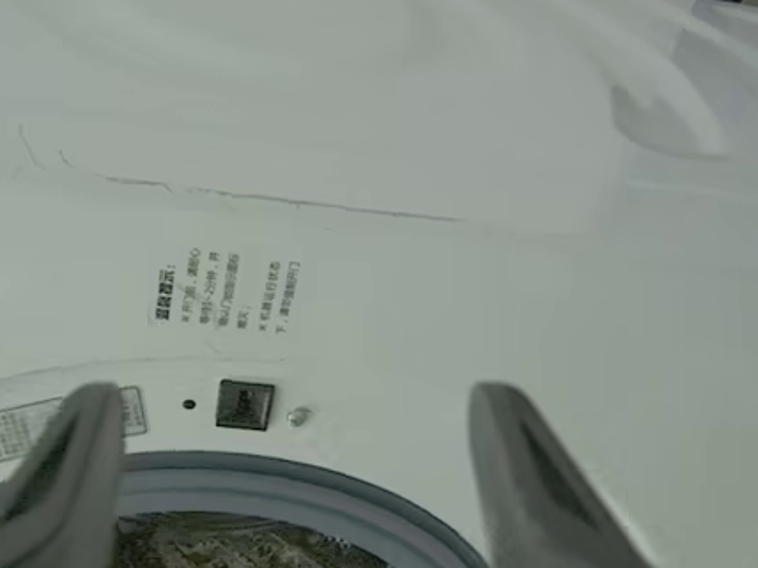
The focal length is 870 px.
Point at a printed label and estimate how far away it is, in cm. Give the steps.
Pixel: (222, 287)
Edge pixels: (156, 284), (298, 296)
Size in pixels = sqrt((298 - 156)^2 + (296 - 284)^2) = 143 px
Physical size: about 4.8 cm
Distance from the camera = focal length * physical size / size in pixels = 870 * 4.8 / 143 = 29.2 cm
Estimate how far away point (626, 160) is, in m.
0.367
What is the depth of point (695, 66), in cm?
54.8
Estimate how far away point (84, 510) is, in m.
0.094
